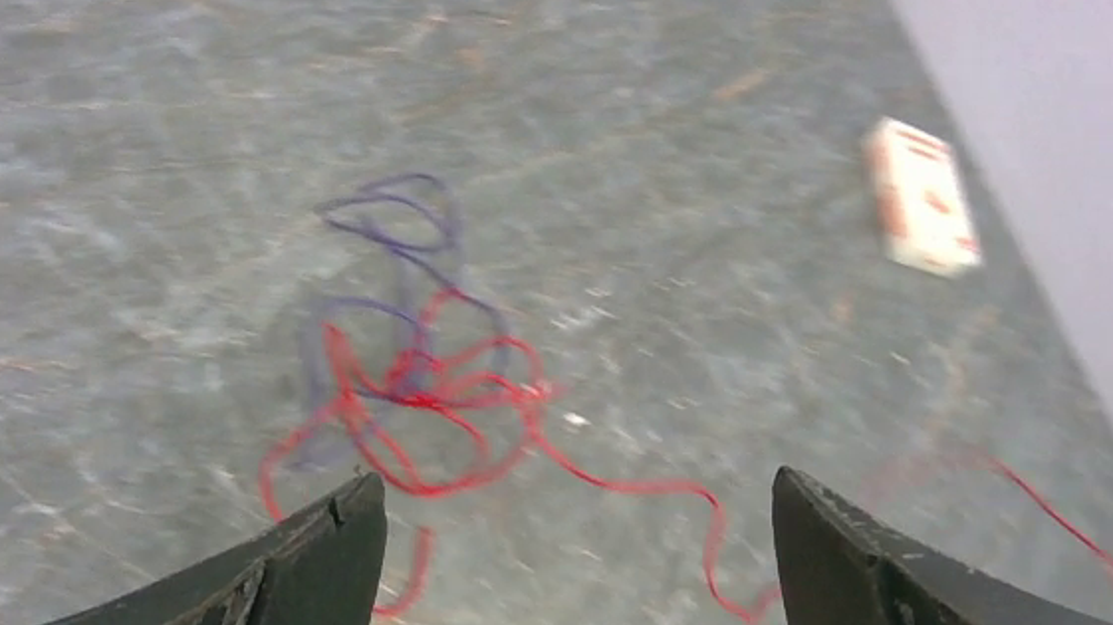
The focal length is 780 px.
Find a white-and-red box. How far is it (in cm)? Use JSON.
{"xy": [929, 237], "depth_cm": 55.4}
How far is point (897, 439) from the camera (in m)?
0.50
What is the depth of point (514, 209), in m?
0.41
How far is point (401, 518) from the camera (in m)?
0.33
